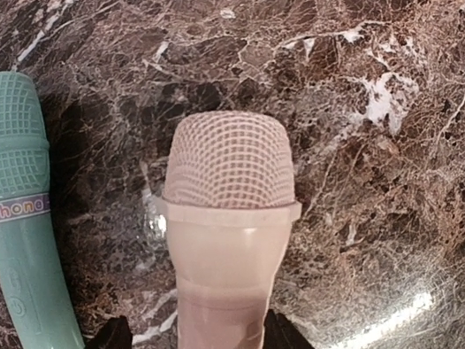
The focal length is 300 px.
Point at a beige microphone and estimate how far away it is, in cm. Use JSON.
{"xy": [229, 207], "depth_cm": 8.7}
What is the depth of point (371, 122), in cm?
11.8
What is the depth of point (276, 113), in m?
0.128
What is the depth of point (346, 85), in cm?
12.1
